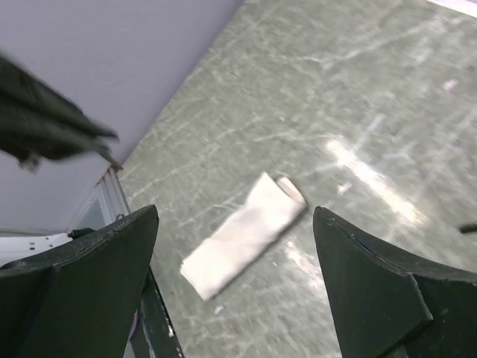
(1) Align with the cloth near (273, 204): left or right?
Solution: right
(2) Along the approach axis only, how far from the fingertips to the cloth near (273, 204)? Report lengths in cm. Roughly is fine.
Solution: ~19 centimetres
